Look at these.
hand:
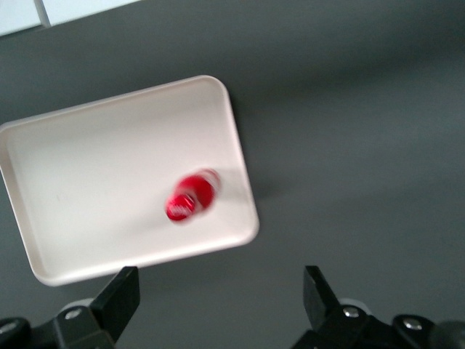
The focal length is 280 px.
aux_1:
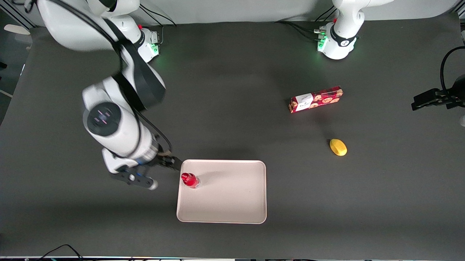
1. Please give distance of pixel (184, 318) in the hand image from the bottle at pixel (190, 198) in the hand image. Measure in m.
~0.257 m
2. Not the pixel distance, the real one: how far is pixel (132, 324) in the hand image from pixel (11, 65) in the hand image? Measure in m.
~0.431 m
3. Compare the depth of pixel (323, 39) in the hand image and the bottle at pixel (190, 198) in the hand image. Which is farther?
pixel (323, 39) in the hand image
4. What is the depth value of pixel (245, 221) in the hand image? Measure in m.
~0.427 m
